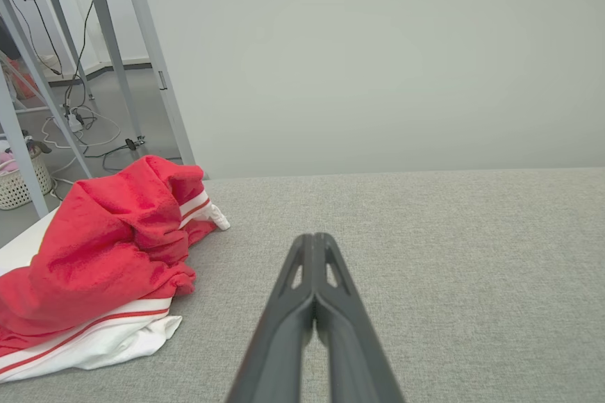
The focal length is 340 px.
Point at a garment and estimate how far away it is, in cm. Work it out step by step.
Pixel: (73, 310)
Edges: (48, 228), (158, 347)
Apparent span = sqrt((158 - 48)^2 + (347 - 228)^2) = 162 px
Actual span: about 11.6 cm
Distance = focal length * actual span / apparent span = 340 * 11.6 / 162 = 24.3 cm
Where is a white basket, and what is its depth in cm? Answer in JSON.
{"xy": [3, 190], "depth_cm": 112.3}
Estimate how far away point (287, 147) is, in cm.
69.1
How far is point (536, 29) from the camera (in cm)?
50.3
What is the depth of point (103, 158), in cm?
145.5
